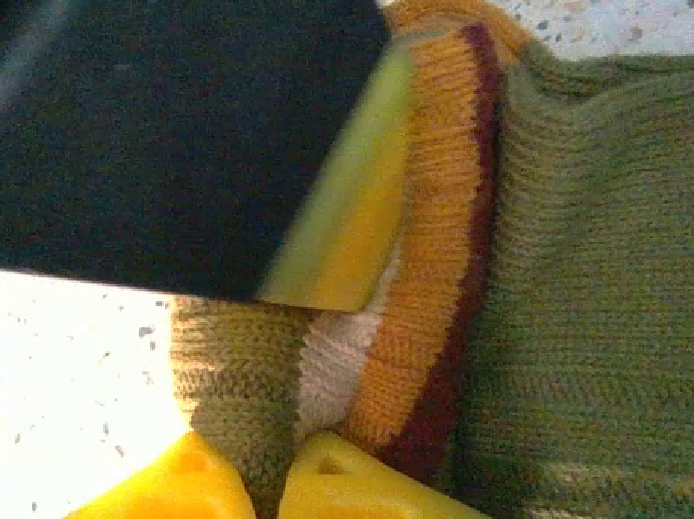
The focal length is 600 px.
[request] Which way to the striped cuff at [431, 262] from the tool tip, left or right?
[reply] Right.
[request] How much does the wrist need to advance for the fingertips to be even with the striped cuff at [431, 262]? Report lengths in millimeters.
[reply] 12 mm.
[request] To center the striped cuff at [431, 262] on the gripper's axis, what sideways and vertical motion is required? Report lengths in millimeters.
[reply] Right 24 mm, up 31 mm.
